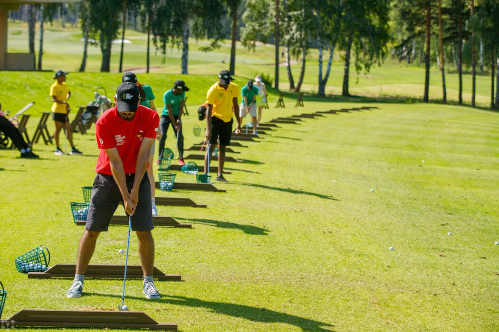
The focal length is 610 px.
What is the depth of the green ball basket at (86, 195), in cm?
1098.8
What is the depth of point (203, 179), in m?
14.109
